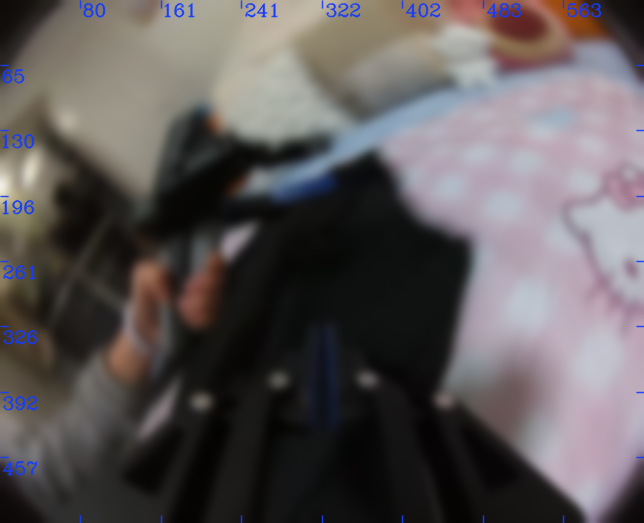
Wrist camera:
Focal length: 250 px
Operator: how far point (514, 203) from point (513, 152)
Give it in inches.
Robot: around 3.9 in
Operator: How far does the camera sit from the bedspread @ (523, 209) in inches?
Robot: around 6.9 in
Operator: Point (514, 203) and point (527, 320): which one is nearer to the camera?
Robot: point (527, 320)
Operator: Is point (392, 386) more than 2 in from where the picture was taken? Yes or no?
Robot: yes
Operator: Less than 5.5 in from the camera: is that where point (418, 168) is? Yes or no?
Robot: no
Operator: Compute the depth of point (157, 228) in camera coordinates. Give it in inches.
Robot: around 6.5 in
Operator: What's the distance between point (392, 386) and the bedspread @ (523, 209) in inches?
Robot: around 8.7 in
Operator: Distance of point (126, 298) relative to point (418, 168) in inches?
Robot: around 124.5 in
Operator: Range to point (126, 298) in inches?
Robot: around 89.6 in
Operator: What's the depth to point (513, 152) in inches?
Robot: around 8.5 in
